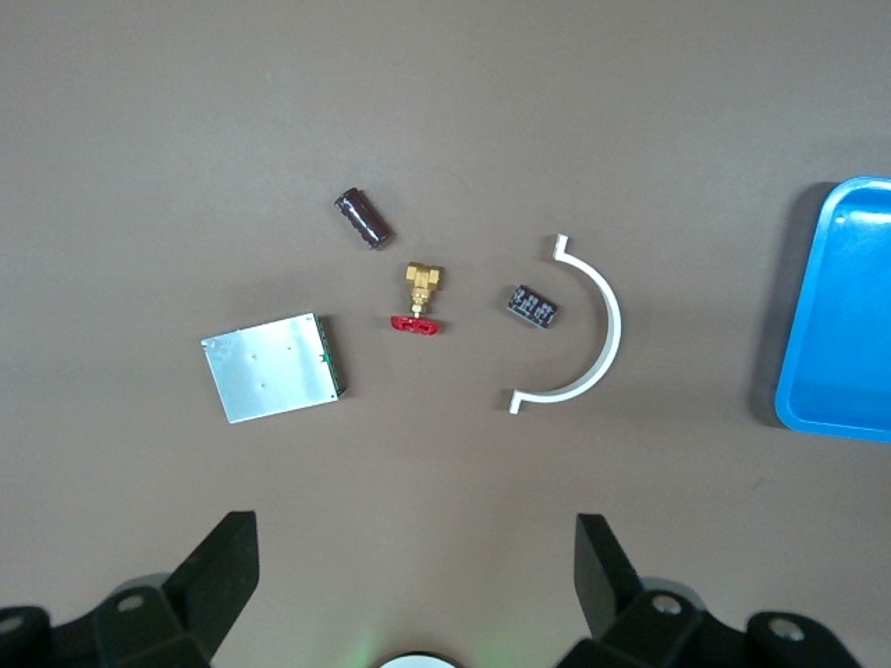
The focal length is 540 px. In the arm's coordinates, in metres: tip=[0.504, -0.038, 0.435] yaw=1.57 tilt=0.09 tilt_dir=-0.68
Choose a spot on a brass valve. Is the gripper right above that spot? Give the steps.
Brass valve: pixel (422, 277)
Where the gripper would land: (464, 332)
Error right in the image ≈ -0.042 m
Error up in the image ≈ 0.063 m
Image right, in the arm's axes = (cos(yaw), sin(yaw)) = (cos(1.57), sin(1.57)) = (0.001, 1.000)
Image up, in the arm's axes = (-sin(yaw), cos(yaw)) = (-1.000, 0.001)
Move = error right × image right + error up × image up = -0.042 × (0.001, 1.000) + 0.063 × (-1.000, 0.001) = (-0.063, -0.042) m
Target = tip + move = (0.504, -0.038) + (-0.063, -0.042) = (0.441, -0.080) m
Length of the move = √((-0.063)² + (-0.042)²) = 0.076 m
Lined up (within 0.02 m)? 0.076 ≥ 0.02, so no
